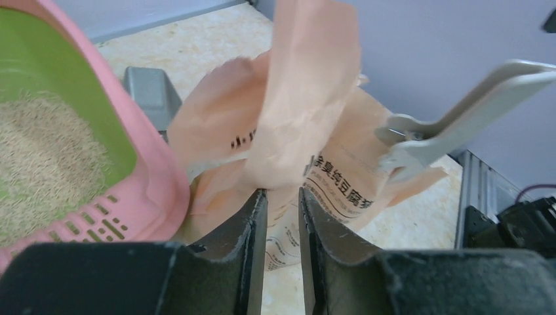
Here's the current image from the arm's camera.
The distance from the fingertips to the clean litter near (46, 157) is 32.3 cm.
